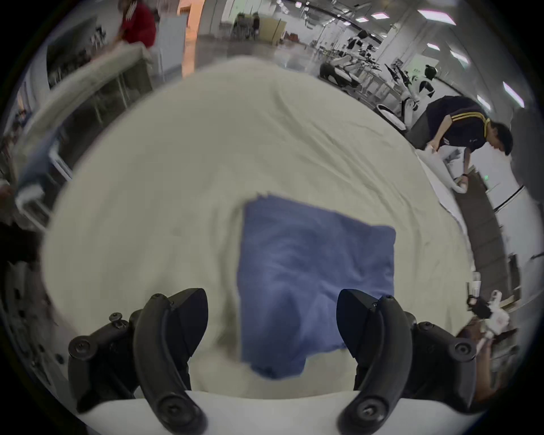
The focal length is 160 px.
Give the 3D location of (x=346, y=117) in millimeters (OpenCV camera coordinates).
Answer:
(279, -383, 489)

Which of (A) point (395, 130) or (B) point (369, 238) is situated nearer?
(B) point (369, 238)

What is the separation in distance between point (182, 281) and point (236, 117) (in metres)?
0.351

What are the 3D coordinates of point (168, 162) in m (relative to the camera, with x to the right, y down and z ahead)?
(-0.181, -0.098, 0.234)

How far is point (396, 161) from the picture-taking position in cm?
45.1

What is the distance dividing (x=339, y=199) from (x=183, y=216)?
263 millimetres

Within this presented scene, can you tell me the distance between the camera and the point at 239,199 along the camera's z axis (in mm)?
235

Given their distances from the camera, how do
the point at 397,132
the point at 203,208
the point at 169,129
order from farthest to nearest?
1. the point at 397,132
2. the point at 169,129
3. the point at 203,208

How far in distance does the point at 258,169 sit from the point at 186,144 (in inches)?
5.96

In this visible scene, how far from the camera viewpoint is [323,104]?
19.37 inches

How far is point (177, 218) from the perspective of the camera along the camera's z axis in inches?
7.98

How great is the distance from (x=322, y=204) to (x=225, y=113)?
311mm

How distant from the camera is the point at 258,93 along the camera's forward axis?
41.1 centimetres

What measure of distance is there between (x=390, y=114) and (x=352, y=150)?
8.174 feet

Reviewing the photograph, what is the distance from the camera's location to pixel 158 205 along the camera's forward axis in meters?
0.201

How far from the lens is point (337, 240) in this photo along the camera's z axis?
0.242 meters

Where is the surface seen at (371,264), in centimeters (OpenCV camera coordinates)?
(17.5, 8.2, 24.1)

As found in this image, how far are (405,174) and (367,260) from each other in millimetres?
427

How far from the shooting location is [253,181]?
0.253 m

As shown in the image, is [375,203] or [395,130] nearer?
[375,203]

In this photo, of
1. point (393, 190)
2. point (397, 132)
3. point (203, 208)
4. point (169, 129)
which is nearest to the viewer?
point (203, 208)

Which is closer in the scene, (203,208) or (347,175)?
(203,208)

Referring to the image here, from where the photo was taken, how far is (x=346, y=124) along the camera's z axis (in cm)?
45.0
